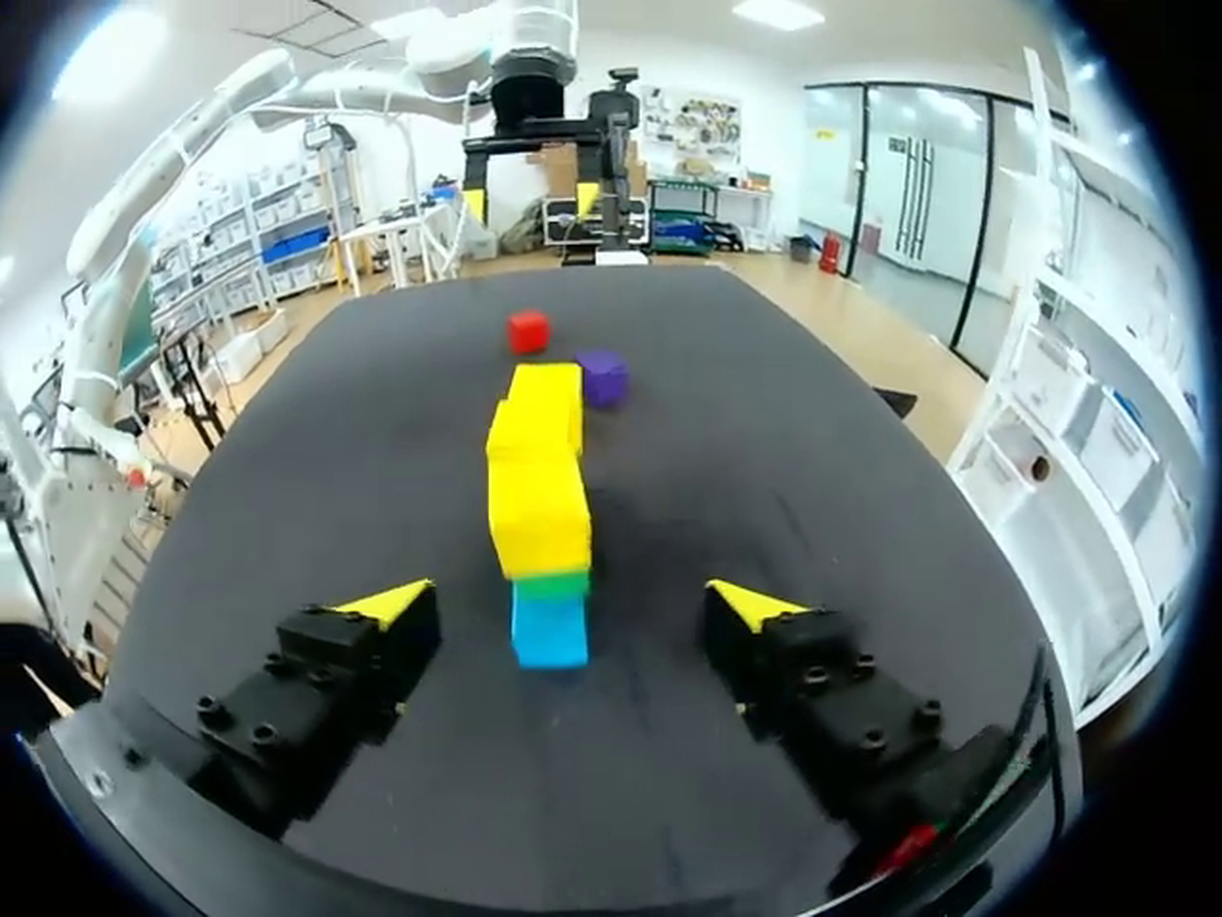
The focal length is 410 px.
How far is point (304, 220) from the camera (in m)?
3.056
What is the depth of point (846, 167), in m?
2.899
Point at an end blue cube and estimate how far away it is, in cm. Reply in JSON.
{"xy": [548, 625], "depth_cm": 15.0}
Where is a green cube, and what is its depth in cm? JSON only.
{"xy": [569, 583], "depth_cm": 15.1}
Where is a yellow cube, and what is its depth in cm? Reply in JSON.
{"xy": [537, 497], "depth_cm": 12.6}
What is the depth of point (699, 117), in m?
3.188
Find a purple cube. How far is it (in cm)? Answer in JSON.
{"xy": [604, 371], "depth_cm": 30.0}
